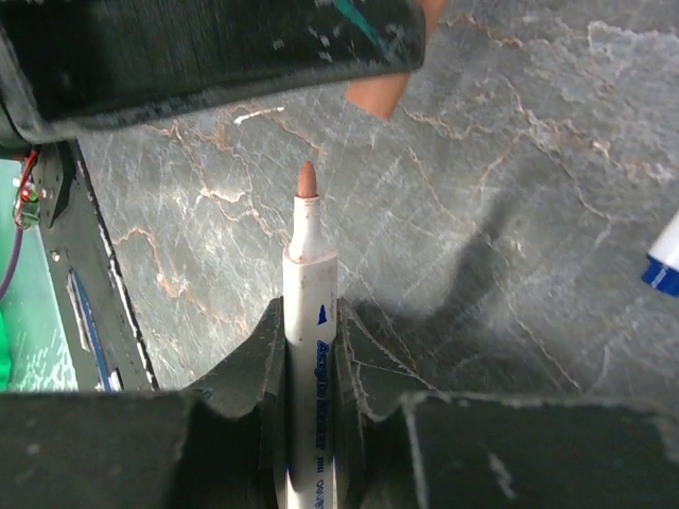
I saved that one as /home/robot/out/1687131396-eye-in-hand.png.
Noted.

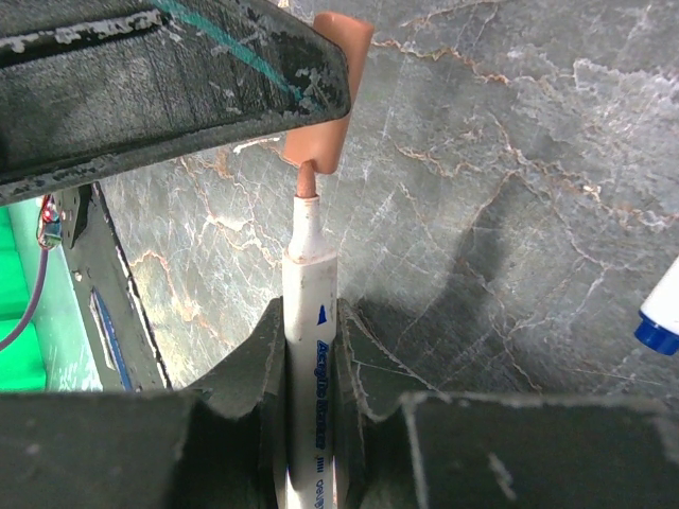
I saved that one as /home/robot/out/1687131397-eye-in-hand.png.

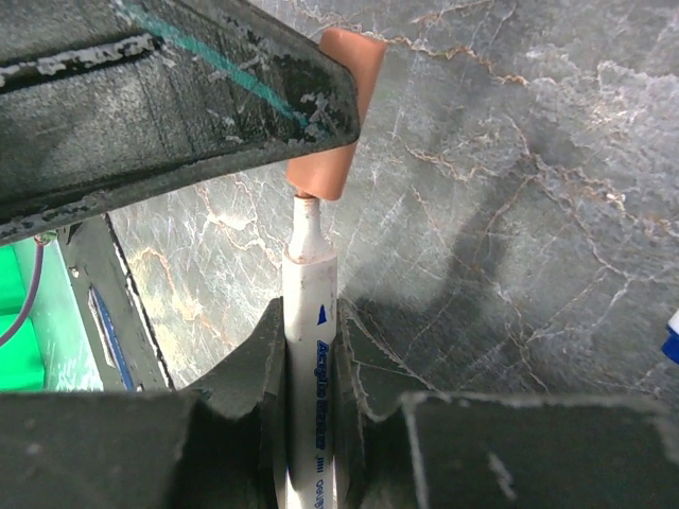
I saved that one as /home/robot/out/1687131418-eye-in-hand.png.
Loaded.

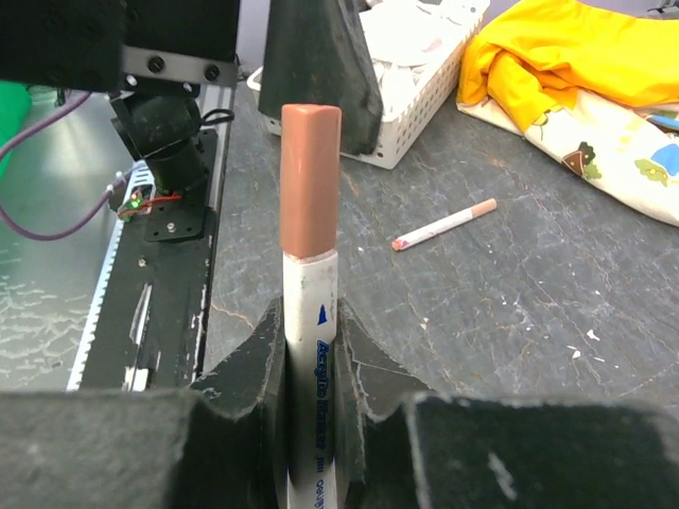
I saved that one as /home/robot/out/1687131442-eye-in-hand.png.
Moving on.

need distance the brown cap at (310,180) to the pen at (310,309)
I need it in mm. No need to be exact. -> 29 millimetres
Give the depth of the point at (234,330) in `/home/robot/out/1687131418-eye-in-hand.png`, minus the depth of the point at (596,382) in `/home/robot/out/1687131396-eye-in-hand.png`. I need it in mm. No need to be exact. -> 105 millimetres
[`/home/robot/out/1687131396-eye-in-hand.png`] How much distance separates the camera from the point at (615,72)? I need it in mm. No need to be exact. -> 99 millimetres
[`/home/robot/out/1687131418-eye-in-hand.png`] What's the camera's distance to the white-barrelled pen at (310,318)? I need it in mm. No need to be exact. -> 102 millimetres
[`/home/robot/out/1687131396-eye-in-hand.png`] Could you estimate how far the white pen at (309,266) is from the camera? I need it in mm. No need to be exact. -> 102 millimetres
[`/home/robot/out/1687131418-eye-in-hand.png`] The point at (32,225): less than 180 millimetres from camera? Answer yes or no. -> Yes
